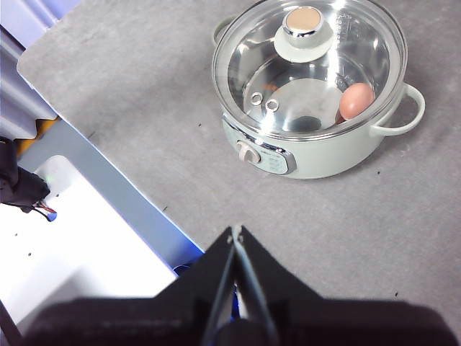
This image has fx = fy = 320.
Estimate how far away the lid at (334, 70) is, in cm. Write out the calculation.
Actual size ≈ 23.6 cm
Opposite edges: (212, 70), (404, 70)
Apparent size = 404 − 212 = 192 px
Depth = focal length × actual size ÷ apparent size = 320 × 23.6 ÷ 192 = 39.3 cm
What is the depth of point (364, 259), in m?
0.433
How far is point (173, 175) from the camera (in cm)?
54.1
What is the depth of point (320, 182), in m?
0.486
